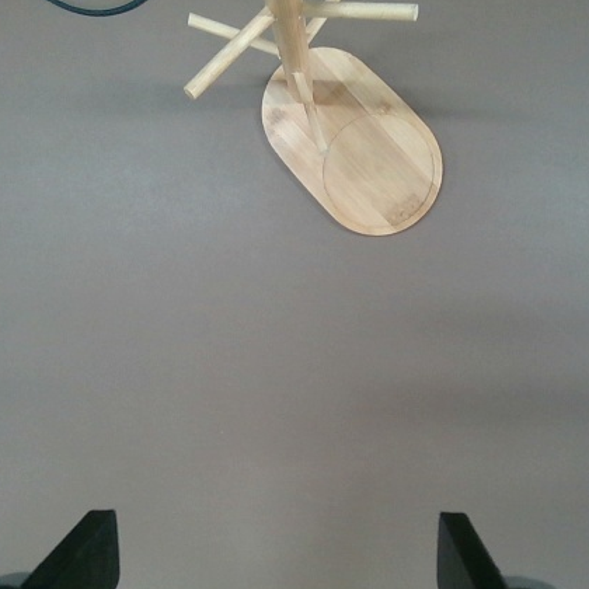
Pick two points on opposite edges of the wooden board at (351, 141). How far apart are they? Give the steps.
Physical size ≈ 13.6 cm
Opposite edges: (306, 187), (398, 95)
Apparent size = sqrt((398 - 306)^2 + (187 - 95)^2) = 130 px
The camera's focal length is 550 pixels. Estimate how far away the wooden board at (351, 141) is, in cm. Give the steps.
Depth = focal length * physical size / apparent size = 550 * 13.6 / 130 = 57.5 cm
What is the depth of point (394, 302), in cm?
62.1
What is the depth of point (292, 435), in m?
0.654
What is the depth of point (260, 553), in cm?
68.3
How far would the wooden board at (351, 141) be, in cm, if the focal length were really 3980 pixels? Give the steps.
Depth = focal length * physical size / apparent size = 3980 * 13.6 / 130 = 416.4 cm
